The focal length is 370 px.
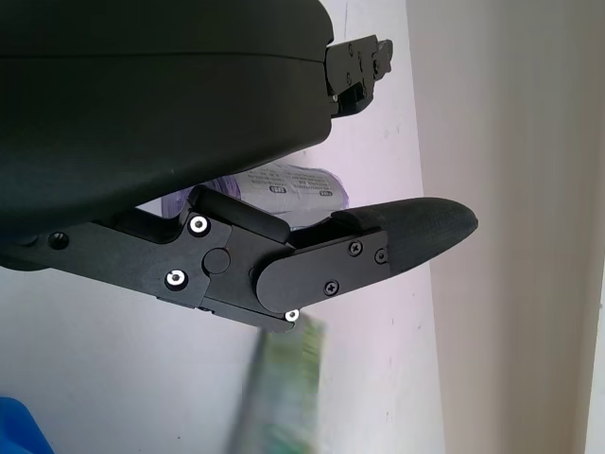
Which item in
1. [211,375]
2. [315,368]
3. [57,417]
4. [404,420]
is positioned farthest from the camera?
[404,420]

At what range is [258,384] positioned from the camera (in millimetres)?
234

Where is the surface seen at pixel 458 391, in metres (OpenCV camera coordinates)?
(0.245, 0.262, 0.576)

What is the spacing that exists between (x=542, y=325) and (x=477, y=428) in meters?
0.223

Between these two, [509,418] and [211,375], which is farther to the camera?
[509,418]

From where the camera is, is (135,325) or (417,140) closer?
(135,325)

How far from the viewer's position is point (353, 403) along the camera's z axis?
1.088ft

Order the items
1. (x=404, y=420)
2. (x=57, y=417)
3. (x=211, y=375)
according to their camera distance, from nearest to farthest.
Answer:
(x=57, y=417), (x=211, y=375), (x=404, y=420)

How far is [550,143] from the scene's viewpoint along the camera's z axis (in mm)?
408

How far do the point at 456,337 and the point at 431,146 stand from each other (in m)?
0.285

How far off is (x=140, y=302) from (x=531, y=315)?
0.502 metres

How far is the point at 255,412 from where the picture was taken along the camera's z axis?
0.232 metres

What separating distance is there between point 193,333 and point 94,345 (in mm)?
50

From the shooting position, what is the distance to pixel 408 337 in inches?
17.02

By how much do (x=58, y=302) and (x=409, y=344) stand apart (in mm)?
384

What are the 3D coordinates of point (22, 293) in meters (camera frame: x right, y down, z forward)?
(-0.103, 0.026, 0.135)

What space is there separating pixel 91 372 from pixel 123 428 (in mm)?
33

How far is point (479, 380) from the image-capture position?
0.556m

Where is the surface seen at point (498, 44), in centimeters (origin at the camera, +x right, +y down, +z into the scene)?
(21.1, -19.1, 39.3)

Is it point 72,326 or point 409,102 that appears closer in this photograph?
point 72,326

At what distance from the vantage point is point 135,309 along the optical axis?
170 mm

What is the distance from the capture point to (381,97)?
0.367 meters

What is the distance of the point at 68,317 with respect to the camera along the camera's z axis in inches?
5.80
